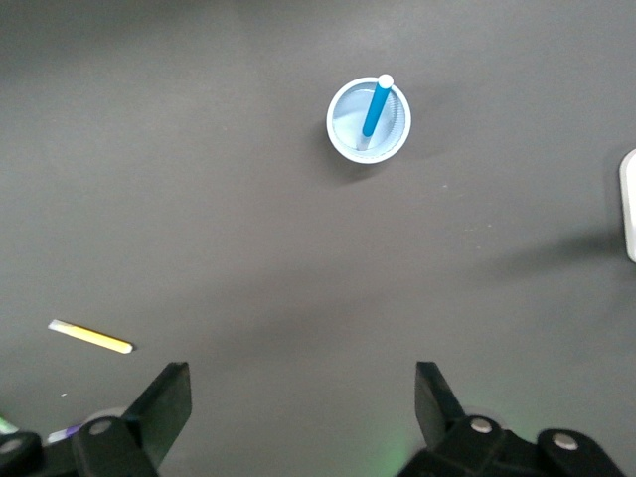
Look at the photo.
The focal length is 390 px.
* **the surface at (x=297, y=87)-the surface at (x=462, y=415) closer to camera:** the surface at (x=462, y=415)
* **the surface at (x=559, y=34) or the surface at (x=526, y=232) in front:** the surface at (x=559, y=34)
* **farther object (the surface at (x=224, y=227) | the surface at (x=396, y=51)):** the surface at (x=224, y=227)
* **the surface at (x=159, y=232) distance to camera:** 56.6 cm
